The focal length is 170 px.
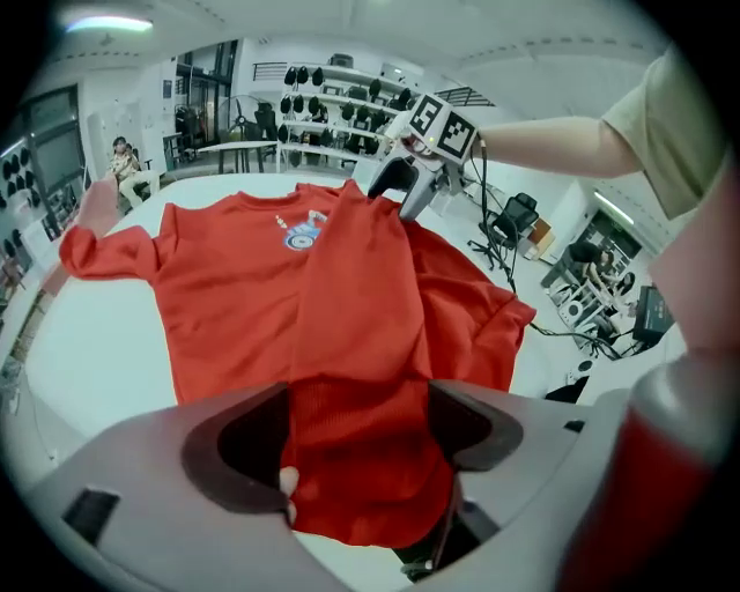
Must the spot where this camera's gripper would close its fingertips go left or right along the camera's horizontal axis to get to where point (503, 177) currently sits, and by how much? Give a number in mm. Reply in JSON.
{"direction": "right", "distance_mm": 4041}

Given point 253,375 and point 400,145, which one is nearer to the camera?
point 253,375

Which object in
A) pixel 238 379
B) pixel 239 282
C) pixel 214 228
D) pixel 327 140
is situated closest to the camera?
pixel 238 379

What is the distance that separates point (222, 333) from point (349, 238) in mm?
164

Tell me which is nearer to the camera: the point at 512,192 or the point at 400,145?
the point at 400,145

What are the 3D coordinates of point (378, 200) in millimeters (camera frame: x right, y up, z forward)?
(22, 165, 276)

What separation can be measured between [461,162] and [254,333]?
0.320m

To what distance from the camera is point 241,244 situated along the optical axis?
17.9cm

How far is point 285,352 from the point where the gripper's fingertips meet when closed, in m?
0.069

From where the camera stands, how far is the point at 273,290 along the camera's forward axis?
0.153m

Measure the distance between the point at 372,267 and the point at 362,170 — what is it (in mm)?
2292

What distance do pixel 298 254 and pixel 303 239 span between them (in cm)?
3.2

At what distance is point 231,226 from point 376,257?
0.682 feet

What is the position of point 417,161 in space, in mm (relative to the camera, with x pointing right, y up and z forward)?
(79, 204, 217)

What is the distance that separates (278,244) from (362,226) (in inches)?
4.40

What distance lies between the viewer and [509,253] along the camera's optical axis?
2.686 meters

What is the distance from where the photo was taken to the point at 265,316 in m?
0.132

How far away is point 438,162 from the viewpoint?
0.200m

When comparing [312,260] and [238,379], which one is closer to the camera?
[238,379]

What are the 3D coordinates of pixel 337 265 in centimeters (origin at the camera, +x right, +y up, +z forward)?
(-3.0, 3.2, 17.5)

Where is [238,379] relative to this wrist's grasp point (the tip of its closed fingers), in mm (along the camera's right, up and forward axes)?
(-97, -5, -11)

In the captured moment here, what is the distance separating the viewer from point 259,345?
115 mm

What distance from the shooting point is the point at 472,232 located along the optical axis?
9.784 ft

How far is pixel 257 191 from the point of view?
0.321 metres

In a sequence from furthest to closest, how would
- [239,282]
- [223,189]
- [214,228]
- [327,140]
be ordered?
[327,140], [223,189], [214,228], [239,282]

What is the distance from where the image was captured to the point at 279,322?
0.429ft
